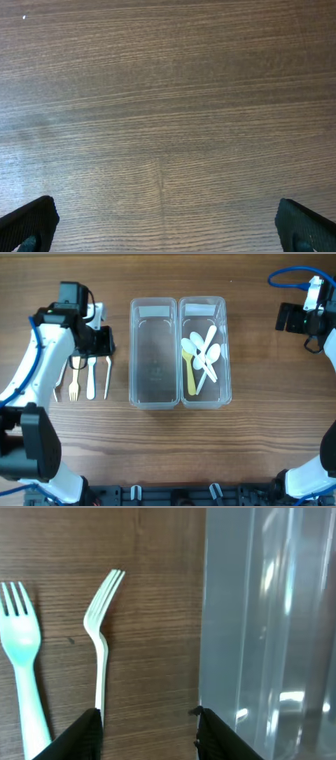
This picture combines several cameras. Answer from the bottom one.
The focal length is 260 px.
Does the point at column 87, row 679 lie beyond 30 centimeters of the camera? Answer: no
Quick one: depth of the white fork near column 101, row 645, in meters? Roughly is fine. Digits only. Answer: 0.19
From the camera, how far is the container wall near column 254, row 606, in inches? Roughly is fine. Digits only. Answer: 9
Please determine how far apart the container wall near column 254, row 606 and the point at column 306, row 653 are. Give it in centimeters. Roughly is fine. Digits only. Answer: 8
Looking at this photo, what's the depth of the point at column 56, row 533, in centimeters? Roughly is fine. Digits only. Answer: 17
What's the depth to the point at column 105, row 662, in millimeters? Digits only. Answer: 193
